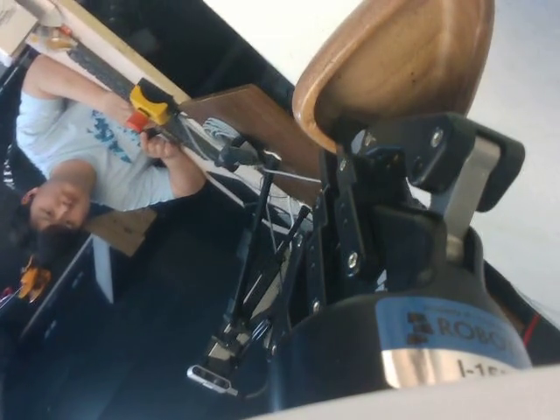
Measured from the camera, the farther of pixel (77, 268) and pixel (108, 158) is pixel (77, 268).
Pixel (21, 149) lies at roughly 1.70 m from the camera.
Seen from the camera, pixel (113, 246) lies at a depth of 3.07 m.
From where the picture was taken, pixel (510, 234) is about 0.64 m away.
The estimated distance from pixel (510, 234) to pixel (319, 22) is 0.35 m.
